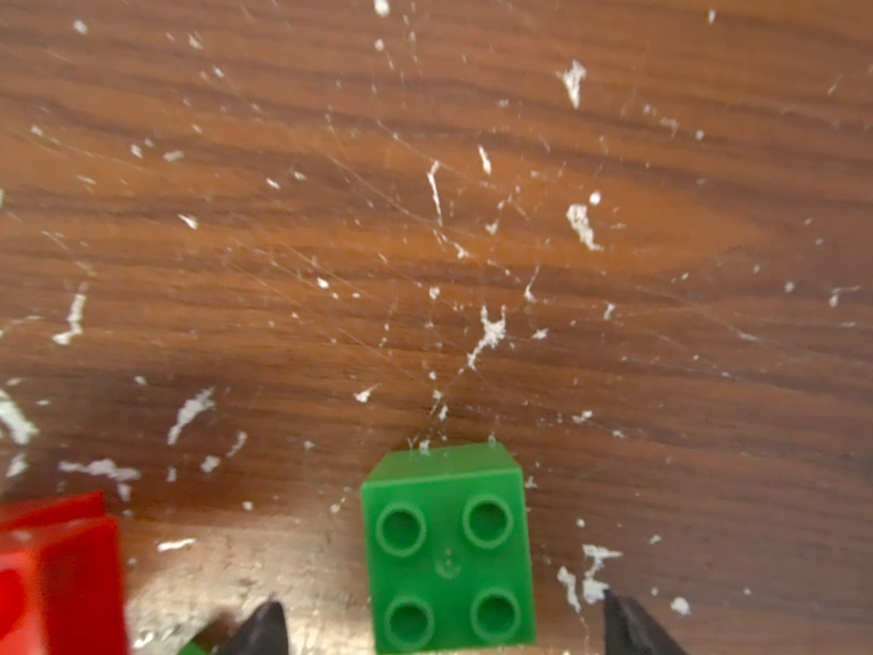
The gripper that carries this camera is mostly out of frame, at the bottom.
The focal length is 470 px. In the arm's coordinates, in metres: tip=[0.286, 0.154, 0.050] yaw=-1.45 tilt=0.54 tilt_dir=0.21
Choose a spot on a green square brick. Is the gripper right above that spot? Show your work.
Green square brick: pixel (450, 551)
Spot straight below the gripper: (433, 632)
Error right in the image ≈ 0.004 m
Error up in the image ≈ 0.018 m
Image right, in the arm's axes = (cos(yaw), sin(yaw)) = (cos(-1.45), sin(-1.45)) = (0.121, -0.993)
Image up, in the arm's axes = (-sin(yaw), cos(yaw)) = (0.993, 0.121)
Move = error right · image right + error up · image up = 0.004 · (0.121, -0.993) + 0.018 · (0.993, 0.121) = (0.018, -0.002) m
Target = tip + move = (0.286, 0.154) + (0.018, -0.002) = (0.304, 0.152) m
Distance to move = √(0.018² + (-0.002)²) = 0.018 m
Lined up (within 0.02 m)? 0.018 < 0.02, so yes
